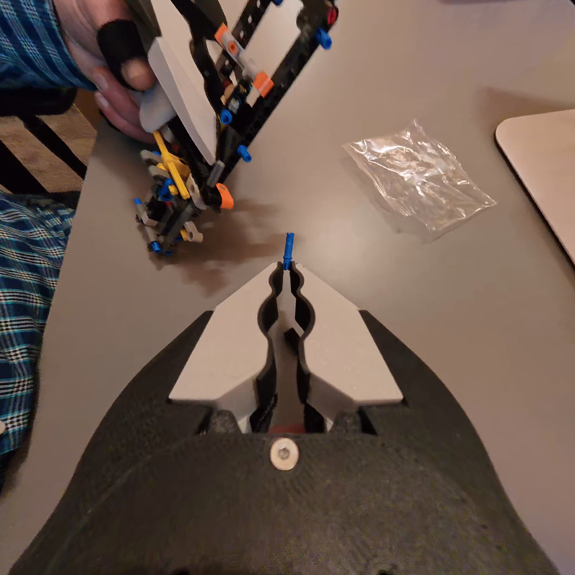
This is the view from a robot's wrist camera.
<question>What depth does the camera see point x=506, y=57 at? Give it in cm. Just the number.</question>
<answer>27.8</answer>
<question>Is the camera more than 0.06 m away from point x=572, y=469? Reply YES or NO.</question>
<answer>YES</answer>
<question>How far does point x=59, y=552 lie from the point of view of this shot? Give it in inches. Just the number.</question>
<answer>1.5</answer>
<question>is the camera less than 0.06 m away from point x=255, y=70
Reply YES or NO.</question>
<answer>NO</answer>
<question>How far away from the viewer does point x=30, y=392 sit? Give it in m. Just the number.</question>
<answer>0.152</answer>
